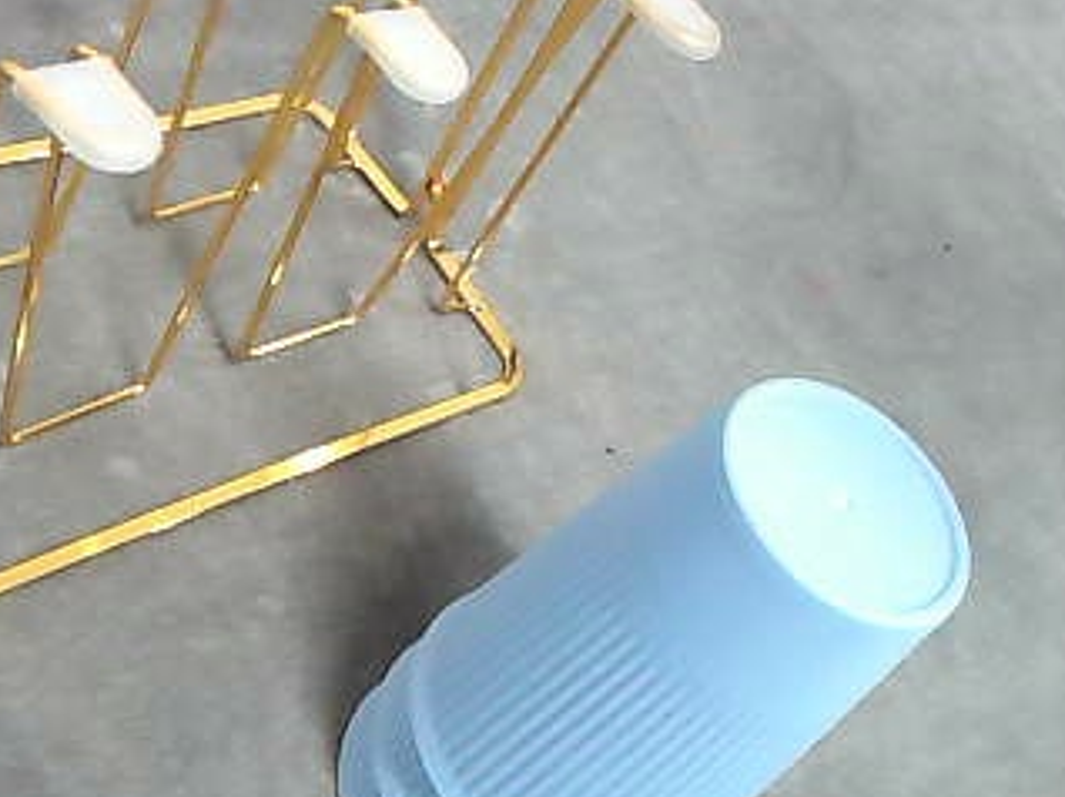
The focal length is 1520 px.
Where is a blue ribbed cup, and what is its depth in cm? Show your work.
Location: (637, 678)
Endpoints: (536, 546), (762, 788)
Size in the image = sqrt((762 - 536)**2 + (788 - 546)**2) = 331 px
Physical size ~ 6.9 cm
Distance = focal length * physical size / size in the image = 1520 * 6.9 / 331 = 31.7 cm
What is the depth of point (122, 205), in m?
0.46
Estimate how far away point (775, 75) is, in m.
0.66
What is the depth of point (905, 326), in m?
0.60
